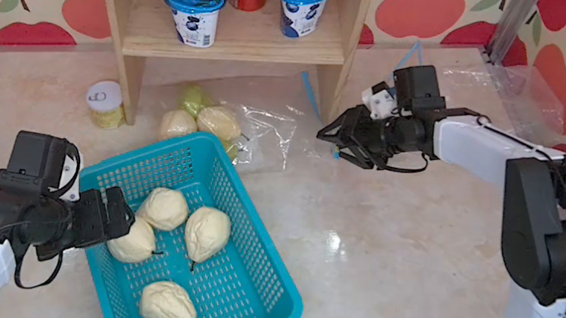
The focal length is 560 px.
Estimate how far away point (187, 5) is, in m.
0.87
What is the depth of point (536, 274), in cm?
52.7
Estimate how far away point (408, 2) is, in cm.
118.4
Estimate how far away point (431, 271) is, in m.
0.92
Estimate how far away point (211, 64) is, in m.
1.21
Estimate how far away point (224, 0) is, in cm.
87.0
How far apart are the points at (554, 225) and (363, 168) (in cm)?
40.7
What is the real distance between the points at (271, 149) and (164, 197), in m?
0.21
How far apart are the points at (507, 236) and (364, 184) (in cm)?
45.1
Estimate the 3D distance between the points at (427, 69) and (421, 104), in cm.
5.2
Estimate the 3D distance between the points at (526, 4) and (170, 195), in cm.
83.3
